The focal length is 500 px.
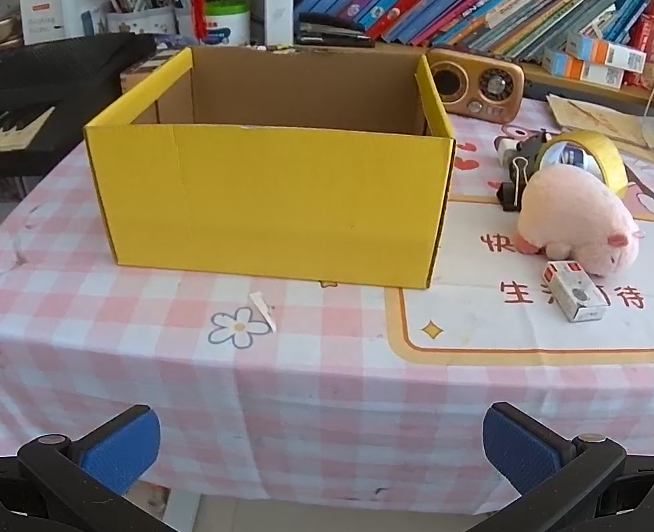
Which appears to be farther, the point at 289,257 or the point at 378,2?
the point at 378,2

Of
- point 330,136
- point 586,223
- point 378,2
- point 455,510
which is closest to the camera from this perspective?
point 330,136

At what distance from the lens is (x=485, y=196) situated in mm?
471

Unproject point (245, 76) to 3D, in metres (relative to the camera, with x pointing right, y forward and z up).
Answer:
(-0.081, 0.474, 0.191)

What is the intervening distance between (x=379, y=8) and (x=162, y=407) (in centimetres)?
72.1

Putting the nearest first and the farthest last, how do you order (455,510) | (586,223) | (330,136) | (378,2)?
(330,136), (586,223), (455,510), (378,2)

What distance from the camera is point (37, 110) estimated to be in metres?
0.60

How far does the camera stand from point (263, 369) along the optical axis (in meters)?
0.30

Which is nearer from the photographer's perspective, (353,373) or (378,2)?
(353,373)

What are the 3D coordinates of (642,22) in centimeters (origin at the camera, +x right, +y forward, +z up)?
(58.2, 70.7, 45.7)

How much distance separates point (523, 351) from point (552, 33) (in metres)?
0.70

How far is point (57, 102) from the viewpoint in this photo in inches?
24.06

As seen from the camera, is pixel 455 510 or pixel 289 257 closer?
pixel 289 257

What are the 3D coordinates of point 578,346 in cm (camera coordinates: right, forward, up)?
(17.8, 31.8, -5.6)

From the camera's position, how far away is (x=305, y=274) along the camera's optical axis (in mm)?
356

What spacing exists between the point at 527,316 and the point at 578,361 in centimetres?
5.1

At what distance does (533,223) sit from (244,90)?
1.007ft

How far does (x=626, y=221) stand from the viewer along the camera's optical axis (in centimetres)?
34.1

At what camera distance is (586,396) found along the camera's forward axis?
0.29m

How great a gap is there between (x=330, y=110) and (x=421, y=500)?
1.239 feet

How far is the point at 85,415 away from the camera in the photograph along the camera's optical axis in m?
0.34

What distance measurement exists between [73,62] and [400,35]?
0.55 metres

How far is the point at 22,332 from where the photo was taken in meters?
0.31
